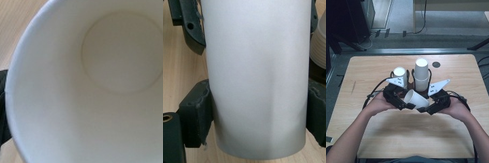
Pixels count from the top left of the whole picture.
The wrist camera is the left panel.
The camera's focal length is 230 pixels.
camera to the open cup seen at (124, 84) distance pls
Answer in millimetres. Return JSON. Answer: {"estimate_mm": 121}
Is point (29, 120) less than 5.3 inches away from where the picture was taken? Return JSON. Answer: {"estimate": true}
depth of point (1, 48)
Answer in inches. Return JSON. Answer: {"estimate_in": 9.8}
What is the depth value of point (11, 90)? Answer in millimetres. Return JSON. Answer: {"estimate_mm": 67}
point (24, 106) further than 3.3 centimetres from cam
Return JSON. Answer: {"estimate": true}
